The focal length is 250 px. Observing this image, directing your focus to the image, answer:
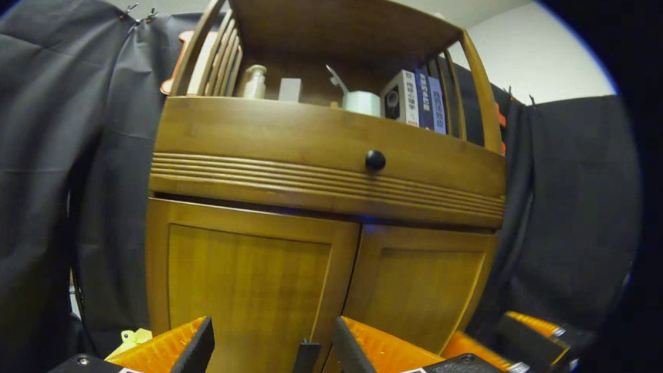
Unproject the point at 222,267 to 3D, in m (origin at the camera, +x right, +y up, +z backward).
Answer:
(-0.125, -0.108, -0.254)

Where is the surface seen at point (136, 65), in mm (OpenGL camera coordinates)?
(-613, 503, -550)

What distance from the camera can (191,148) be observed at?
0.819 ft

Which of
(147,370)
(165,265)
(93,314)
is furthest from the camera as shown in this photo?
(93,314)

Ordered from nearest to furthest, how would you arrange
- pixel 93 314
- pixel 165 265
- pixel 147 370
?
pixel 147 370 < pixel 165 265 < pixel 93 314

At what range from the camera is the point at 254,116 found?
0.889ft

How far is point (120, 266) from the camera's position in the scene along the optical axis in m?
0.47

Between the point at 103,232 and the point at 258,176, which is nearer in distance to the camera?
the point at 258,176

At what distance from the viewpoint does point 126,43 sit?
0.51m

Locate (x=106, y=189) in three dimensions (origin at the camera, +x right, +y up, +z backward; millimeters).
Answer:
(-591, 8, -456)

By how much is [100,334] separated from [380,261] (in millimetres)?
814

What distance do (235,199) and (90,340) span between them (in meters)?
0.77

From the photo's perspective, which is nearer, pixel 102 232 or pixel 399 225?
pixel 399 225

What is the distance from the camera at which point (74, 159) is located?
0.33 m

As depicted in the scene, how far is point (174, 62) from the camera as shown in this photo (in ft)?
2.03

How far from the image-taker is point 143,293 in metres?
0.49

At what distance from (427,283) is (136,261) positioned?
70.6 centimetres

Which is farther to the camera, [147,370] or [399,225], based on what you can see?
[399,225]

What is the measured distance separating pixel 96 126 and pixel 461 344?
98.4 cm

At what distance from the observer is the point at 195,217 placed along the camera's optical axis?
0.802 ft

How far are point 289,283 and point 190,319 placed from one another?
0.494ft

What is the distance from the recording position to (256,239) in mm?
262

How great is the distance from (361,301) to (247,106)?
12.25 inches
